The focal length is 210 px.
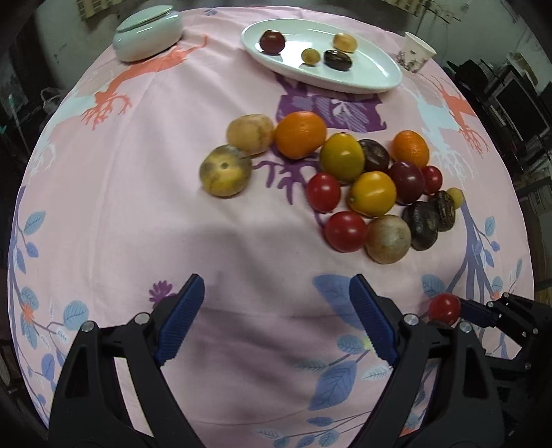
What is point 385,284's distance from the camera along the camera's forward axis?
0.514 feet

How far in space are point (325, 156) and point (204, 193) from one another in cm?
10.2

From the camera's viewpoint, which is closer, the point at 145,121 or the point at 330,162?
the point at 330,162

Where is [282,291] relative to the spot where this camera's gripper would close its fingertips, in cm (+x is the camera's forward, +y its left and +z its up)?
(1.8, -0.4, -1.7)

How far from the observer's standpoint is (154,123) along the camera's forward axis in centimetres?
18.5

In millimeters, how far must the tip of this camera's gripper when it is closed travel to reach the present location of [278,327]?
43

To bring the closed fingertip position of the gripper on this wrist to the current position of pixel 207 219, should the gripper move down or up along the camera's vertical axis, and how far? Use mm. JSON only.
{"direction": "up", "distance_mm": 35}

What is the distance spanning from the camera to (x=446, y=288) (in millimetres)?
160

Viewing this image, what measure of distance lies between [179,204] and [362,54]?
0.395m

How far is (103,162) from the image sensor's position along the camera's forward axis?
0.534 feet

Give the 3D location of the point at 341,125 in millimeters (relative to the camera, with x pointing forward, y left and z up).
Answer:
(209, -71, 102)

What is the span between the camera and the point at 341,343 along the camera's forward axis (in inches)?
5.39

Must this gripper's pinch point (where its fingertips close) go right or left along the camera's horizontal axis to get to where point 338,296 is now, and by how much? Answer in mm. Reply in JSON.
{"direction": "right", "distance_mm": 48}

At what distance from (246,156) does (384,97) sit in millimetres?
245

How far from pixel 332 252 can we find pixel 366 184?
0.060m

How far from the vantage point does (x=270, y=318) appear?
140mm

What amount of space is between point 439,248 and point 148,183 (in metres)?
0.292

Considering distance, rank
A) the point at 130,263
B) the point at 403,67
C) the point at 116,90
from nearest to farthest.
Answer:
the point at 130,263, the point at 116,90, the point at 403,67

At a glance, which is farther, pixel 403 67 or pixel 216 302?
pixel 403 67

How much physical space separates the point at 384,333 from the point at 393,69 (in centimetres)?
37.1

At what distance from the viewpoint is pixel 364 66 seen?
0.266 metres

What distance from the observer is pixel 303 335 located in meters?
0.137

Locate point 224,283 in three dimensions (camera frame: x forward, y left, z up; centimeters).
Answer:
(14.5, 3.8, -4.6)

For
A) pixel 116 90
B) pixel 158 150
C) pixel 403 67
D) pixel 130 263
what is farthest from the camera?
pixel 403 67

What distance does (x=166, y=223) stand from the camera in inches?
6.04

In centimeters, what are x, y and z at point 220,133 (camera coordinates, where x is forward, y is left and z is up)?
(18.8, 5.3, 8.3)

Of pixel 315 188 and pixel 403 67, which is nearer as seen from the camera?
pixel 315 188
